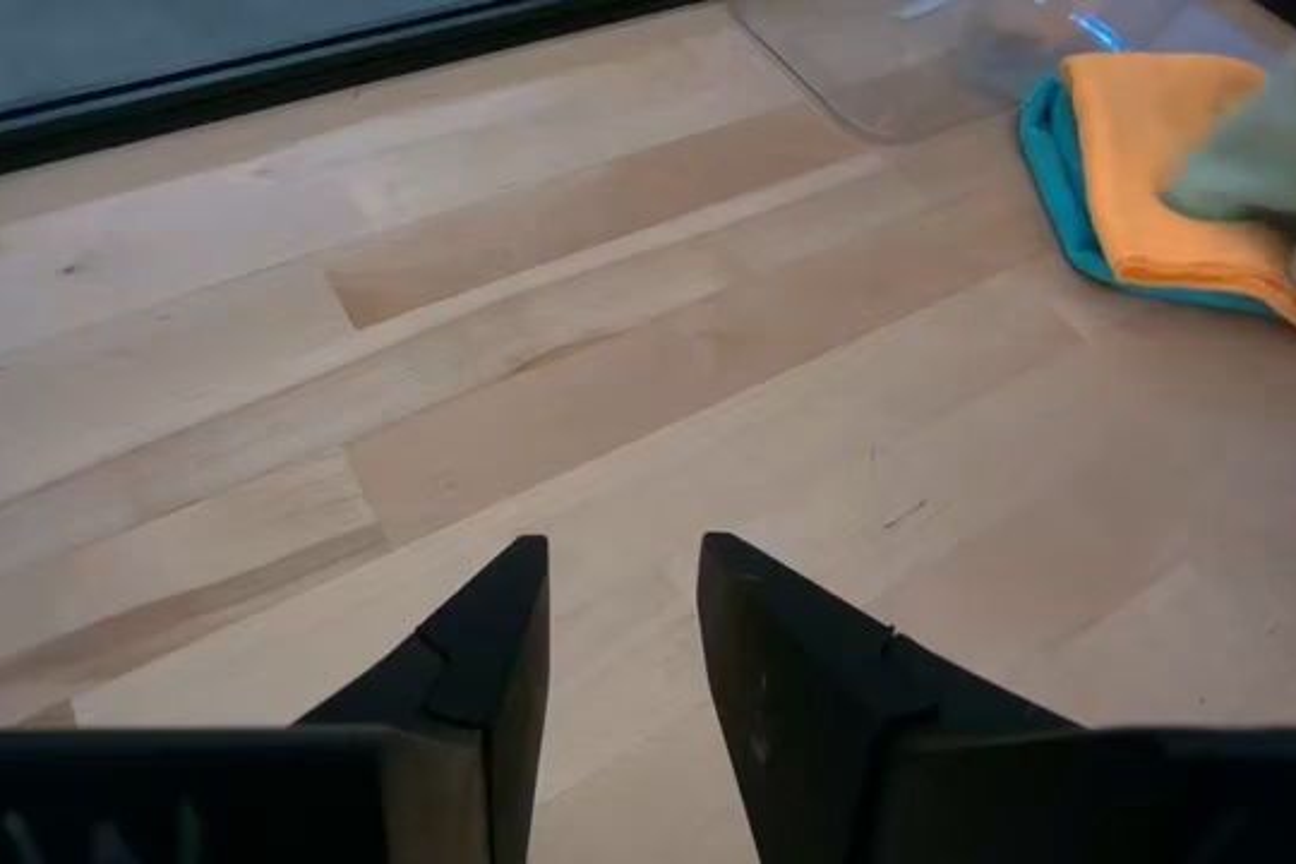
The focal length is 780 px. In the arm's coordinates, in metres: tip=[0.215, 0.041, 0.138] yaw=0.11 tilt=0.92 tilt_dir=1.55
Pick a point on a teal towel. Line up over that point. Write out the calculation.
Teal towel: pixel (1054, 178)
Spot straight below the gripper: (495, 766)
Error right in the image ~ 0.274 m
Error up in the image ~ 0.279 m
Image right, in the arm's axes = (cos(yaw), sin(yaw)) = (cos(0.11), sin(0.11)) = (0.994, 0.110)
Image up, in the arm's axes = (-sin(yaw), cos(yaw)) = (-0.110, 0.994)
Move = error right * image right + error up * image up = 0.274 * (0.994, 0.110) + 0.279 * (-0.110, 0.994) = (0.242, 0.307) m
Goal = tip + move = (0.215, 0.041) + (0.242, 0.307) = (0.457, 0.348) m
Length of the move = sqrt(0.242**2 + 0.307**2) = 0.391 m
Already lined up (within 0.02 m)? 0.391 >= 0.02, so no
